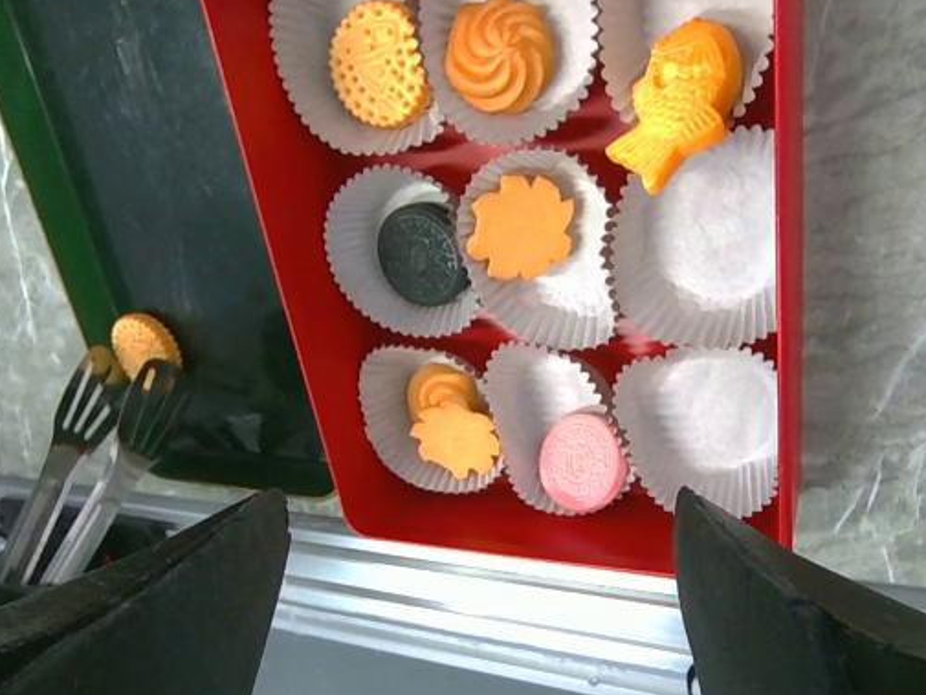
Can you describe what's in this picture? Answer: A red tray of white paper cups, some empty and others holding cookie-like pieces in orange, black and pink, sits beside a dark green tray with one more piece in it, with two forks at the lower left and dark gripper fingers at the bottom.
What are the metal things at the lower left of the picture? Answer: They look like two forks with their tines pointing up towards the green tray.
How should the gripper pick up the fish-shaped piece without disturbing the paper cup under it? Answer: Grip it gently by the sides of its body and lift it straight up, so the paper cup isn't crushed or dragged along.
Which way is the cookies seen at (x=523, y=228) from the gripper, left or right? Answer: Right.
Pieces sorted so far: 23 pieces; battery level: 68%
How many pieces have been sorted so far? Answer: 23 pieces
What forward distance along the approach axis separates the fingertips from the cookies seen at (x=523, y=228)? Answer: Roughly 16.4cm.
